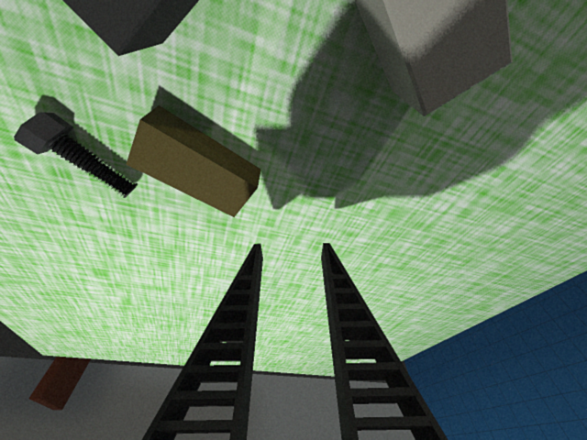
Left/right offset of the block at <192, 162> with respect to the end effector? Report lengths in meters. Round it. Left 0.05 m.
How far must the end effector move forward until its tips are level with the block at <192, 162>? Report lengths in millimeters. Around 17 mm.
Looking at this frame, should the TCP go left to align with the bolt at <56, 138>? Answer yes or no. Yes.
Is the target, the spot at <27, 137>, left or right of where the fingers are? Left.
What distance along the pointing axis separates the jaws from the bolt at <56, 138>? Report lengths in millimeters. Around 24 mm.
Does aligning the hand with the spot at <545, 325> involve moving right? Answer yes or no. Yes.
